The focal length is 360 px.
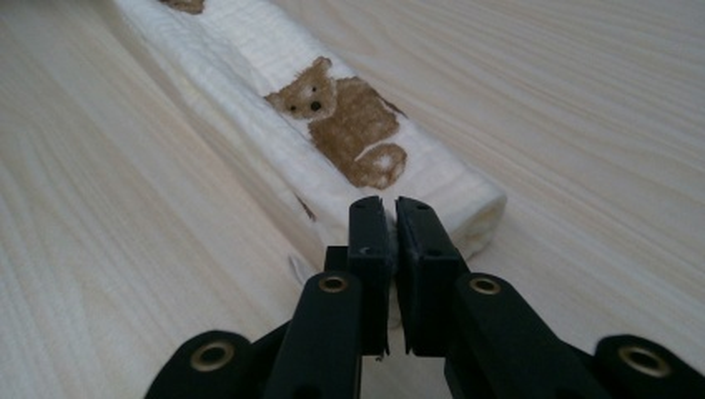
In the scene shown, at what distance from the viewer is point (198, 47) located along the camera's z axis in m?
0.169

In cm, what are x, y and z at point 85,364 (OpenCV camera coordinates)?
(-8.9, 5.5, 12.0)

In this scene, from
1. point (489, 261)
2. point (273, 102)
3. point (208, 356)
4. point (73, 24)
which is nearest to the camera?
point (208, 356)

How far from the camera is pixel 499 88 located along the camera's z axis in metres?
0.180

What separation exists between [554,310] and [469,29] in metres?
0.159

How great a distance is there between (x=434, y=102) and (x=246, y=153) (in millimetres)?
94

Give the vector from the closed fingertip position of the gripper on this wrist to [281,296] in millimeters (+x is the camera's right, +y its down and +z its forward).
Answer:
(-34, 26, 17)

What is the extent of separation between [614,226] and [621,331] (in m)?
0.040

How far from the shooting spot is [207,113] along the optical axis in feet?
0.536

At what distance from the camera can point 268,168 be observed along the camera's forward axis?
12.6 cm

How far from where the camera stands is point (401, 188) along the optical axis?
11.2 cm

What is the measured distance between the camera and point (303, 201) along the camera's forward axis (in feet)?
0.373

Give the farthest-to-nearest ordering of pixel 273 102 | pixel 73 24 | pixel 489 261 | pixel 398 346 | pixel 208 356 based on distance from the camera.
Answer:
pixel 73 24
pixel 273 102
pixel 489 261
pixel 398 346
pixel 208 356

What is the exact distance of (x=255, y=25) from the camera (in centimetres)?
18.5

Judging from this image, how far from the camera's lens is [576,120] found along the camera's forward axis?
16.7cm

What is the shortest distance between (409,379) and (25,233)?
16.2cm

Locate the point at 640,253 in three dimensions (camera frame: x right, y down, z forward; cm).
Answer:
(10.7, 2.0, 13.2)

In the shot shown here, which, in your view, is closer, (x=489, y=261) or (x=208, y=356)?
(x=208, y=356)

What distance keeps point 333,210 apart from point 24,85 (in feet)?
0.677

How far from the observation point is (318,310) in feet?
0.205

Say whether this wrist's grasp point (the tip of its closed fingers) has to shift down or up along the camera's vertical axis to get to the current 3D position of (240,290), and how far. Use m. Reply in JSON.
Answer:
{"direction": "down", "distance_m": 0.024}

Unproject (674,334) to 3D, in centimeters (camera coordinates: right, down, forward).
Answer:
(10.6, 4.4, 11.8)

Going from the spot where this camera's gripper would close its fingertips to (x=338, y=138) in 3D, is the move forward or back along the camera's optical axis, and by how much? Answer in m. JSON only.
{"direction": "forward", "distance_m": 0.029}

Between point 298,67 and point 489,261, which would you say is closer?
point 489,261

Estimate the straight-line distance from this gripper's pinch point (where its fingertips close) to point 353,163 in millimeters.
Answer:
29

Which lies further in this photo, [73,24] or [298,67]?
[73,24]

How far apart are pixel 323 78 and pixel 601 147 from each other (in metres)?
0.127
